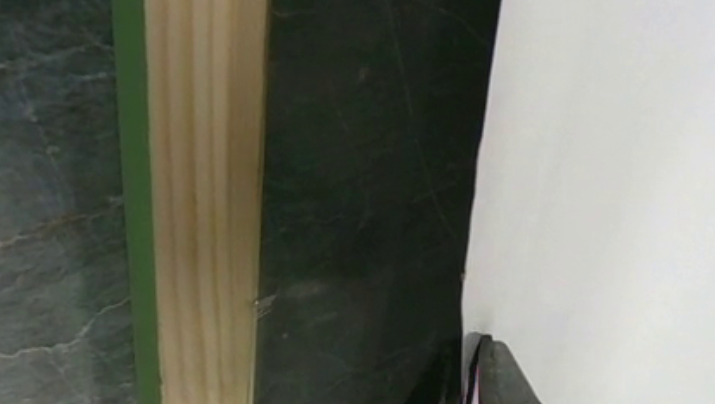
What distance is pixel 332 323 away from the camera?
163 mm

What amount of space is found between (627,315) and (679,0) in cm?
9.6

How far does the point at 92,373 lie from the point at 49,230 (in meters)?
0.032

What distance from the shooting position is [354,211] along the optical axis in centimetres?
15.0

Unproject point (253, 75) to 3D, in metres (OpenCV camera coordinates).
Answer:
(-0.016, -0.020, 0.126)

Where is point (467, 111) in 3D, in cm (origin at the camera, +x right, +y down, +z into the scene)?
(2.2, -1.8, 15.0)

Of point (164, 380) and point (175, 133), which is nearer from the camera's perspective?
point (175, 133)

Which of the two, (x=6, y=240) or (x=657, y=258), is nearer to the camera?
(x=6, y=240)

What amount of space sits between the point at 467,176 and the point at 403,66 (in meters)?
0.032

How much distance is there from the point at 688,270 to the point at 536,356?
0.185ft

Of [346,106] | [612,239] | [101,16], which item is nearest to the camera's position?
[101,16]

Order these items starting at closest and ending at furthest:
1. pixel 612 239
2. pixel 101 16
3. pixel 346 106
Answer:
pixel 101 16, pixel 346 106, pixel 612 239

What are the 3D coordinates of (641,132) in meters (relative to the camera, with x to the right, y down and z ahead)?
(0.069, -0.017, 0.174)

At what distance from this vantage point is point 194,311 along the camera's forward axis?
14.3 centimetres

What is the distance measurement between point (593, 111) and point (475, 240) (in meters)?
0.039

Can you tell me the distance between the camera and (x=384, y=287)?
0.540 ft

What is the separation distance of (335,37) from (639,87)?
77mm

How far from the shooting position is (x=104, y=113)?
121 mm

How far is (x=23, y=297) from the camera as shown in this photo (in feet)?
0.430

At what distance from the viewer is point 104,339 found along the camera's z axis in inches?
5.57

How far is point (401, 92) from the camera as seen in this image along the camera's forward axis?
0.461 feet

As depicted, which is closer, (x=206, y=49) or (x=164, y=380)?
(x=206, y=49)

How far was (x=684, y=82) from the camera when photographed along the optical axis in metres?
0.171
